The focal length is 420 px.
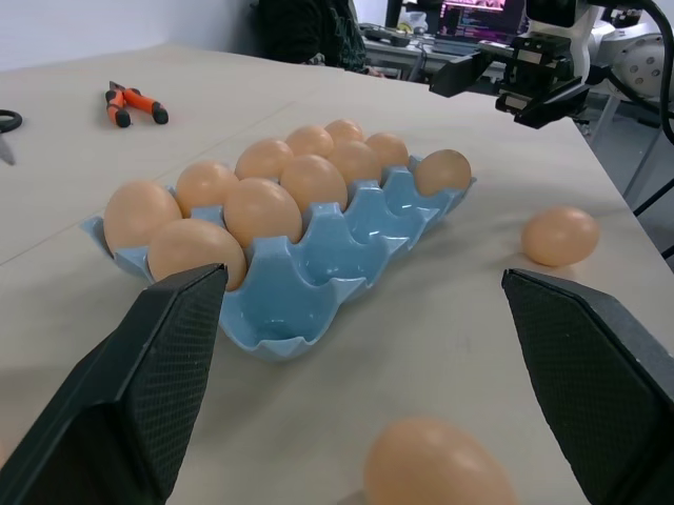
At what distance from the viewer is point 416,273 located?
264 mm

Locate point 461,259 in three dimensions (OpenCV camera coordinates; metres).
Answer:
(0.087, 0.004, 0.282)

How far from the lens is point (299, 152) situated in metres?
0.291

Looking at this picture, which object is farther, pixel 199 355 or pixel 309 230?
pixel 309 230

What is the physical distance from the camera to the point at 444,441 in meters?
0.129

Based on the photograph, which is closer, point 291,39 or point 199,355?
point 199,355

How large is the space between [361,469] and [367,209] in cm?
15.7

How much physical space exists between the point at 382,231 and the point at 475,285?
0.221 feet

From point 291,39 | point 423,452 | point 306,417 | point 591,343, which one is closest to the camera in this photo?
point 591,343

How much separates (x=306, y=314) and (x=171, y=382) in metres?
0.125

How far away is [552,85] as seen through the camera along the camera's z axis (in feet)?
1.004

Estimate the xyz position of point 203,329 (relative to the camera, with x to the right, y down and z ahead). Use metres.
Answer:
(-0.028, 0.016, 0.087)

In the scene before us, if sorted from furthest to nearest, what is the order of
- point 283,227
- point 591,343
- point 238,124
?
point 238,124 > point 283,227 > point 591,343

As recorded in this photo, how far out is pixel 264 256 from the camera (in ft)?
0.643

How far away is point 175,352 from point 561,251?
0.262 meters

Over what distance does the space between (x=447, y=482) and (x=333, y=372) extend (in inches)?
3.16

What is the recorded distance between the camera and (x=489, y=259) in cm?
28.5

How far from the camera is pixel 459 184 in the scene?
299 mm

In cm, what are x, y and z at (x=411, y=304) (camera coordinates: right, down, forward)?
(4.4, 2.9, 23.8)

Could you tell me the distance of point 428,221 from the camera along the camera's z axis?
250 millimetres

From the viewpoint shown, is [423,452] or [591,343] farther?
[423,452]

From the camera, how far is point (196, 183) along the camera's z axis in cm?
22.3
